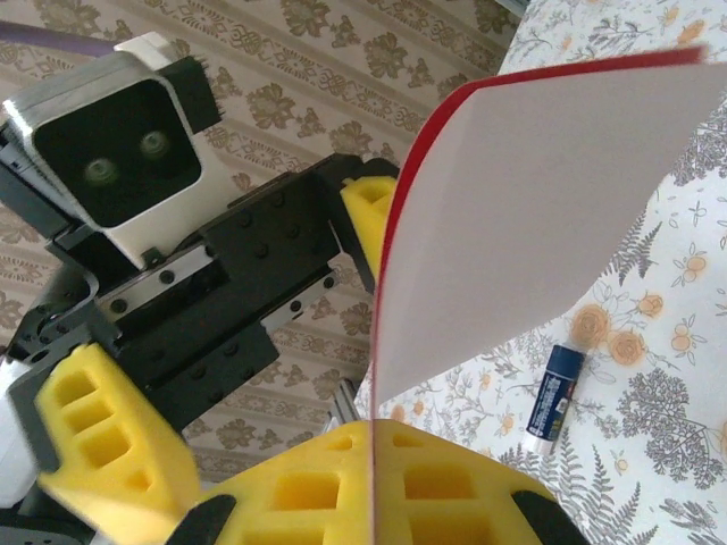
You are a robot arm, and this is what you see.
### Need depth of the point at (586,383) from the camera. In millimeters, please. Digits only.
384

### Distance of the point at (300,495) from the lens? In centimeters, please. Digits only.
7.3

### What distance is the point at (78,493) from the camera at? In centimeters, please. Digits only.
10.8

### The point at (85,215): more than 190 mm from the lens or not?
no

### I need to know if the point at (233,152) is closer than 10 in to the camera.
no

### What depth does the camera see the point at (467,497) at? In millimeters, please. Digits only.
69

